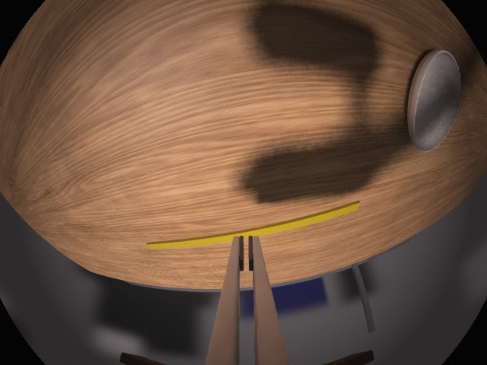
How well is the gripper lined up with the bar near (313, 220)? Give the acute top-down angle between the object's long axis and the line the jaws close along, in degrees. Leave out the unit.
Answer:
15
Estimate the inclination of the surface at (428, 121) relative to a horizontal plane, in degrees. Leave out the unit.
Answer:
0
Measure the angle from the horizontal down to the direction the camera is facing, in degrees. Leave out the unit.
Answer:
47
